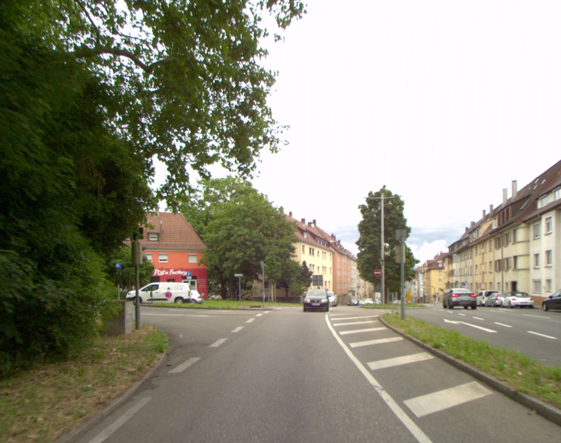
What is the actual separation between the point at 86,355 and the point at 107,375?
135cm

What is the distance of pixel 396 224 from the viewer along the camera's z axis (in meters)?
33.4

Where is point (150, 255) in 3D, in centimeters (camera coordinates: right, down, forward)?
(-1566, 429, 4340)

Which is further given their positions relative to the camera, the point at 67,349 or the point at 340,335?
the point at 340,335

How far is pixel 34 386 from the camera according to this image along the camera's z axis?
17.7ft

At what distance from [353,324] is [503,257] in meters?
36.5

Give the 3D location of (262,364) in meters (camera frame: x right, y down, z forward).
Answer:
(-0.41, 3.14, 7.32)

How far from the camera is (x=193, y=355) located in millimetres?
8813

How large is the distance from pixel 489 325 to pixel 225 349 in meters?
11.7

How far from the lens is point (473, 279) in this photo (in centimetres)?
5818

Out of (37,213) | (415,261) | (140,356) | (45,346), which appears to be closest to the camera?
(45,346)

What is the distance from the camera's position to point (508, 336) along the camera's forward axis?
11.1 m

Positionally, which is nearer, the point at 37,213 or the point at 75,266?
the point at 75,266

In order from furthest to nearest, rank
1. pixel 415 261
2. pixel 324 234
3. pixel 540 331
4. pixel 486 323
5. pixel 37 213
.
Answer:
1. pixel 324 234
2. pixel 415 261
3. pixel 486 323
4. pixel 540 331
5. pixel 37 213

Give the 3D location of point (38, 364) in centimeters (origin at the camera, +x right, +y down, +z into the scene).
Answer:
(-423, 251, 601)

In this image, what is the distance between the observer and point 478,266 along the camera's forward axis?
55.2 m

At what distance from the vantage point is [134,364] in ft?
23.7

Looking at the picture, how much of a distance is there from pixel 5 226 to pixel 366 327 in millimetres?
12350

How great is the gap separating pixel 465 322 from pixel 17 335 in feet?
54.7

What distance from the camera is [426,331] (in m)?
11.4

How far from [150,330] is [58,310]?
8.33 m

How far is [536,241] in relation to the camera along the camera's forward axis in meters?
34.9

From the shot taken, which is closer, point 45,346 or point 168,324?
point 45,346
